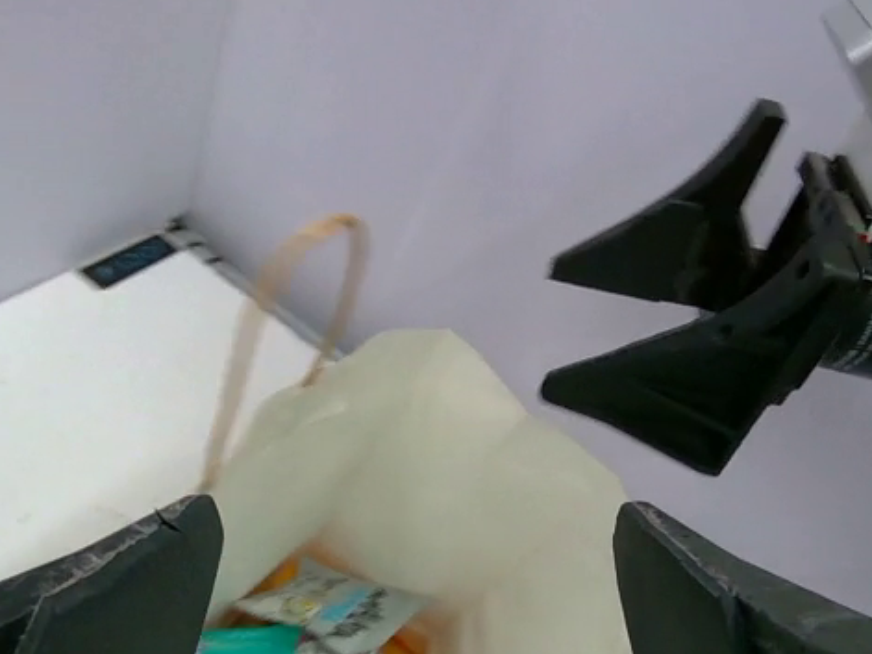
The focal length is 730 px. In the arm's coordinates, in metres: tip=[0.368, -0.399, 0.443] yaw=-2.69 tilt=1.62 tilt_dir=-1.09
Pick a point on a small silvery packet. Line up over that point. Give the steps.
Small silvery packet: pixel (352, 614)
Going straight down, the gripper lands: below the picture
Offset right in the picture: about 0.081 m
Offset up in the picture: about 0.149 m
Picture right, in the arm's axes = (cos(yaw), sin(yaw)) = (cos(-2.69), sin(-2.69)) = (-0.900, -0.436)
Picture up, in the arm's axes = (-sin(yaw), cos(yaw)) = (0.436, -0.900)
Move = offset right * picture right + offset up * picture up = 0.081 * (-0.900, -0.436) + 0.149 * (0.436, -0.900) = (-0.008, -0.169) m
Goal = tip + move = (0.368, -0.399) + (-0.008, -0.169) = (0.360, -0.568) m
Length of the move = sqrt((-0.008)^2 + (-0.169)^2) = 0.169 m
Lined up before moving (within 0.02 m)? 0.169 >= 0.02, so no
